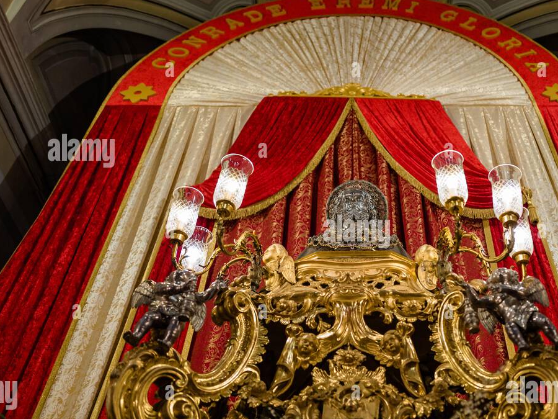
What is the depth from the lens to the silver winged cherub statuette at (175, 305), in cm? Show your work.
Edge pixels: (124, 340), (226, 280)
Real span across the line of sight ≈ 39.0 cm
Span in pixels = √((226 - 124)² + (340 - 280)²) = 118 px
Focal length ≈ 730 px
Distance = focal length · real span / span in pixels = 730 · 39.0 / 118 = 241.3 cm
